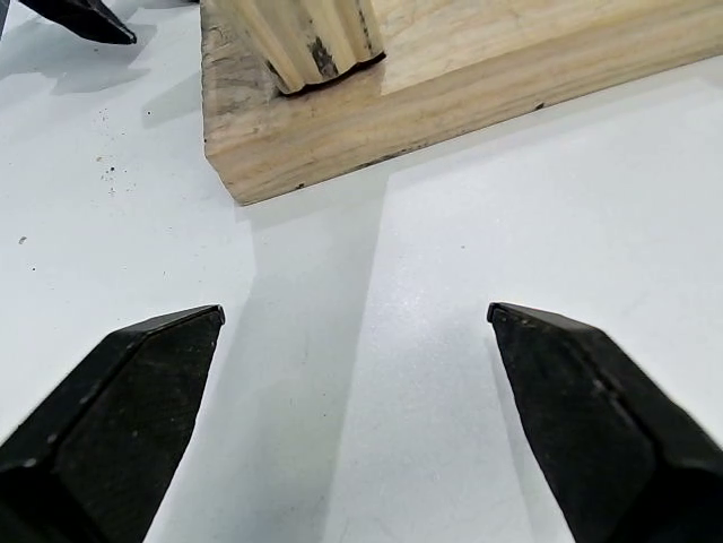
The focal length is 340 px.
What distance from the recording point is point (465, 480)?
86 millimetres

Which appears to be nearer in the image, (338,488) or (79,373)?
(79,373)

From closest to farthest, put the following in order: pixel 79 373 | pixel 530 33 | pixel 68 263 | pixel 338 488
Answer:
1. pixel 79 373
2. pixel 338 488
3. pixel 530 33
4. pixel 68 263

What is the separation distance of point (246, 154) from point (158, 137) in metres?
0.075

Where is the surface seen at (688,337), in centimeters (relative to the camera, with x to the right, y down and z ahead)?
(8.8, 1.2, 9.1)

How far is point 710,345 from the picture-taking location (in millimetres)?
89

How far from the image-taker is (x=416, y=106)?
0.392ft

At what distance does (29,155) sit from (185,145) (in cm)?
9.8

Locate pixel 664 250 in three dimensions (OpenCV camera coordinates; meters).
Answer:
(0.091, -0.013, 0.102)

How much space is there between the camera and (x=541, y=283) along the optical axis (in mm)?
105

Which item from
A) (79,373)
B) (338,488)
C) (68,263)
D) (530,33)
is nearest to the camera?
(79,373)

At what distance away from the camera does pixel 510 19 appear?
117 mm

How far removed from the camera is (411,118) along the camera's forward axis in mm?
122

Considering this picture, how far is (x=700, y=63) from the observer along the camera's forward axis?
126 mm

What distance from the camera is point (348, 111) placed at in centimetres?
11.6

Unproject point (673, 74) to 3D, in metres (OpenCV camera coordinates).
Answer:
(0.118, -0.082, 0.126)

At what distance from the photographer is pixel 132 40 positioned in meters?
0.179

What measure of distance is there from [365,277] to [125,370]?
0.073m

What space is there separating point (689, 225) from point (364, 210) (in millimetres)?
101

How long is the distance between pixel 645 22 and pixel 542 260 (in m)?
0.087

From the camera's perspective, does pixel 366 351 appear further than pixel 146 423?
Yes

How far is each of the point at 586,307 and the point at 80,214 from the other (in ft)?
0.662

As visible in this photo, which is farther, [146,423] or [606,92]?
[606,92]
